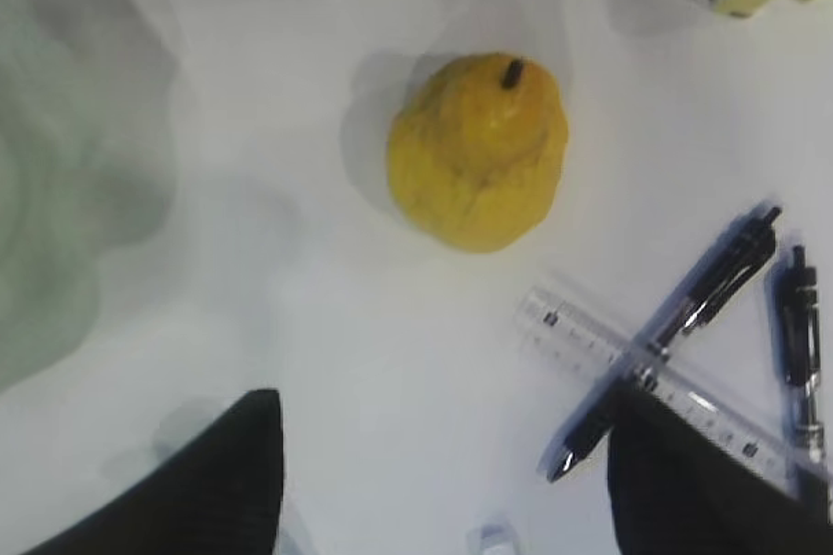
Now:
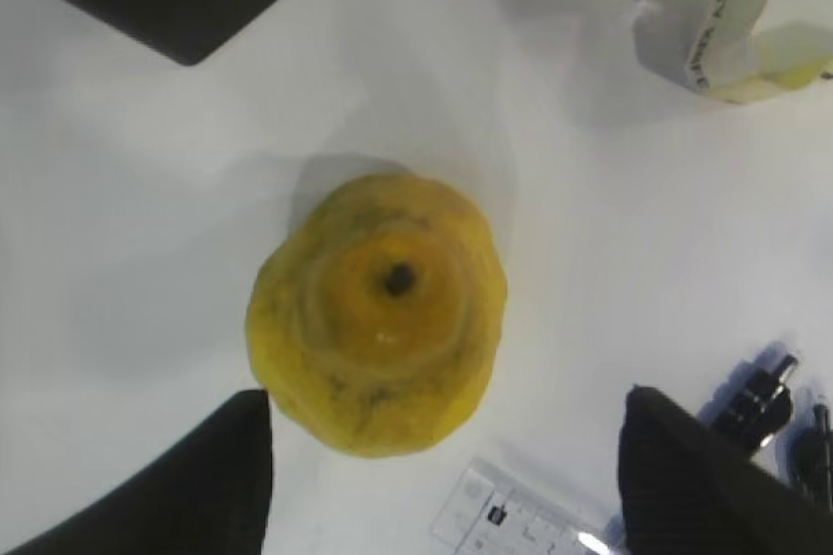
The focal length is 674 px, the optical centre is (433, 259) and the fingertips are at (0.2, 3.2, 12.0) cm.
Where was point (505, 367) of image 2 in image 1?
[561, 210]
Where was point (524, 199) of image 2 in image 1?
[578, 86]
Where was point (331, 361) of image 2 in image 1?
[455, 151]
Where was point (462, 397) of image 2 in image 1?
[535, 200]
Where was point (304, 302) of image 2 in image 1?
[439, 111]
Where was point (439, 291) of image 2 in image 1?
[536, 87]
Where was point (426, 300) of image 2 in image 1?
[526, 93]
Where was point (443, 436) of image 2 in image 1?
[520, 233]
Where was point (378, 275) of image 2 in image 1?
[497, 75]
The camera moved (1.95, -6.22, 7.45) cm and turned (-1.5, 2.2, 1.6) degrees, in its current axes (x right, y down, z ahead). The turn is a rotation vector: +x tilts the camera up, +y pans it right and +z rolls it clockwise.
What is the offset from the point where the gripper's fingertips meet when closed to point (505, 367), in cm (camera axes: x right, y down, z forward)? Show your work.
Match in image 1: (561, 210)
Lens distortion: small
Corrected for the turn = (561, 210) rotated by (1.5, -2.2, -1.6) degrees = (533, 189)
Shift in y = 189 - 367 = -178 px
Pixels from centre = 189 - 259 = -70 px
Depth = (focal length * move down - pixels from centre * move ahead) / shift = (674 * (-6.22) - (-70) * 7.45) / (-178) = (-4192.28 - (-521.5)) / (-178) = -3670.78 / (-178) = 20.6 cm
Right of the camera = (x - centre x) * depth / focal length = (505 - 433) * 20.6 / 674 = 2.2 cm
Down from the camera = (y - centre y) * depth / focal length = (367 - 259) * 20.6 / 674 = 3.3 cm
Offset = (right, down, depth) - fingertips = (2.2, 3.3, 20.6) - (0.2, 3.2, 12.0) = (2.0, 0.1, 8.6) cm
Between the fingers? no
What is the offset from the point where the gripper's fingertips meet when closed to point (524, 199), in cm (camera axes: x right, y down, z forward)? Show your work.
Match in image 1: (578, 86)
Lens distortion: small
Corrected for the turn = (578, 86) rotated by (1.5, -2.2, -1.6) degrees = (547, 65)
Shift in y = 65 - 199 = -134 px
Pixels from centre = 65 - 259 = -194 px
Depth = (focal length * move down - pixels from centre * move ahead) / shift = (674 * (-6.22) - (-194) * 7.45) / (-134) = (-4192.28 - (-1445.3)) / (-134) = -2746.98 / (-134) = 20.5 cm
Right of the camera = (x - centre x) * depth / focal length = (524 - 433) * 20.5 / 674 = 2.8 cm
Down from the camera = (y - centre y) * depth / focal length = (199 - 259) * 20.5 / 674 = -1.8 cm
Offset = (right, down, depth) - fingertips = (2.8, -1.8, 20.5) - (0.2, 3.2, 12.0) = (2.6, -5.0, 8.5) cm
Between the fingers? no
